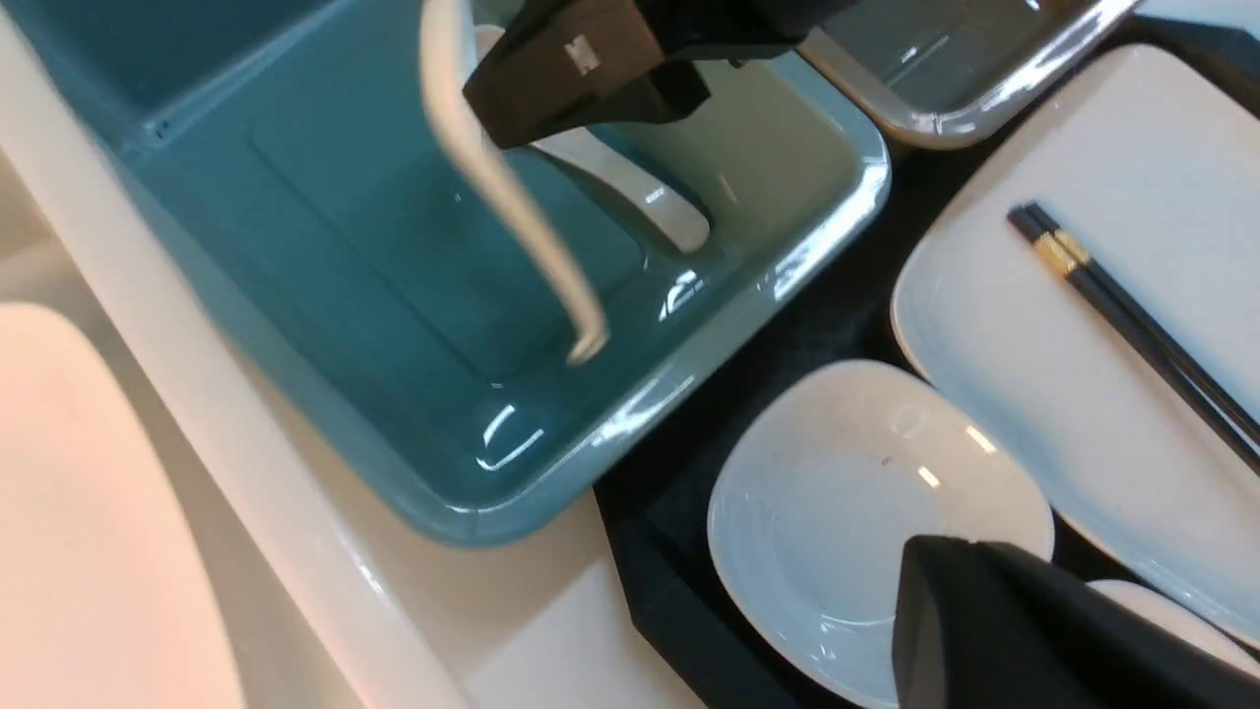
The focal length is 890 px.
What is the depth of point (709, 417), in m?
0.378
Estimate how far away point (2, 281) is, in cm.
32.9
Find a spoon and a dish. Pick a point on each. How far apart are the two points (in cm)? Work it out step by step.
Spoon: at (571, 149), depth ≈ 41.0 cm
Dish: at (863, 469), depth ≈ 37.4 cm
Offset in the image plane ≈ 19.1 cm
Depth offset = 41.0 - 37.4 = 3.6 cm
Distance = √(offset in the image plane² + depth offset²) = √(19.1² + 3.6²) = 19.4 cm
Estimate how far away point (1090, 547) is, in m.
0.373
